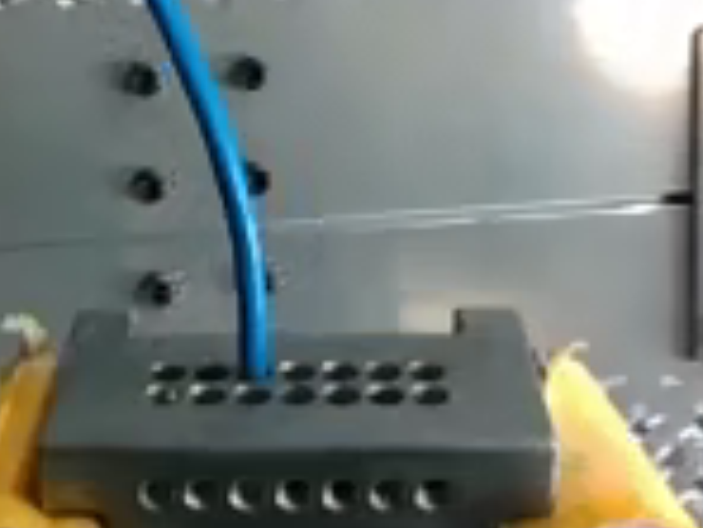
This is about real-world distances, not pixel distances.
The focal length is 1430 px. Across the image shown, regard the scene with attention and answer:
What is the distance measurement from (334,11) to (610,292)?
4.61 inches

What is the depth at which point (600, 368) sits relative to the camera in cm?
43.4

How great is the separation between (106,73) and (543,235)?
0.135 m

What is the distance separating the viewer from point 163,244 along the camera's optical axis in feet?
1.336

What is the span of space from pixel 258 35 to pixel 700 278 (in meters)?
0.148

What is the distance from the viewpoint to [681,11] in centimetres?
41.4

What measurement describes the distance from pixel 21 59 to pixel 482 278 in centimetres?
14.7

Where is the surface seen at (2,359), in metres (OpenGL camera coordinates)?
(-0.101, -0.027, -0.409)

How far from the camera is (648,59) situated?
0.416 metres

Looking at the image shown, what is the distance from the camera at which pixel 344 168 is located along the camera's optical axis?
41.0cm

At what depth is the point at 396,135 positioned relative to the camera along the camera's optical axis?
41.0 cm

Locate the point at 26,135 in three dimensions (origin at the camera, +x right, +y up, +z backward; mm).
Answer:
(-91, 36, -396)

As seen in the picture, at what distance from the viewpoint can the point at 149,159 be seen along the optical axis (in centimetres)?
40.2

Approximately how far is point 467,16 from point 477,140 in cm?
3.6

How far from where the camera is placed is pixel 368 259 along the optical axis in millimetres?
417

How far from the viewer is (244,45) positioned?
1.308ft

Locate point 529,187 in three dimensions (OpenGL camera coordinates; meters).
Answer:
(0.052, 0.022, -0.419)
